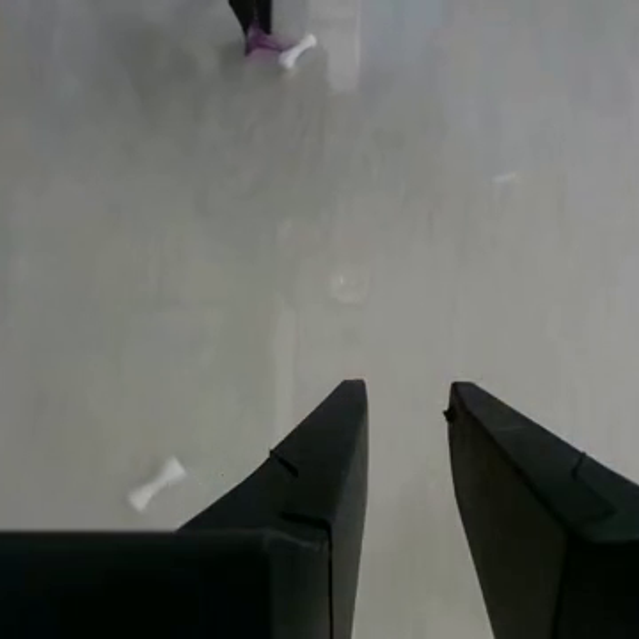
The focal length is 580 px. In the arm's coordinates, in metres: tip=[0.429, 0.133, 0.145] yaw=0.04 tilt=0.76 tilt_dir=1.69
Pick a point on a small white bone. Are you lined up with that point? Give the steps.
Small white bone: pixel (169, 476)
Going straight down, the gripper lands at: (415, 497)
Offset right in the picture ≈ -0.103 m
Offset up in the picture ≈ 0.008 m
Picture right, in the arm's axes = (cos(yaw), sin(yaw)) = (cos(0.04), sin(0.04)) = (0.999, 0.040)
Picture up, in the arm's axes = (-sin(yaw), cos(yaw)) = (-0.040, 0.999)
Move = offset right * picture right + offset up * picture up = -0.103 * (0.999, 0.040) + 0.008 * (-0.040, 0.999) = (-0.103, 0.004) m
Target = tip + move = (0.429, 0.133) + (-0.103, 0.004) = (0.326, 0.137) m
Length of the move = sqrt((-0.103)^2 + 0.004^2) = 0.103 m
Lined up (within 0.02 m)? 0.103 >= 0.02, so no
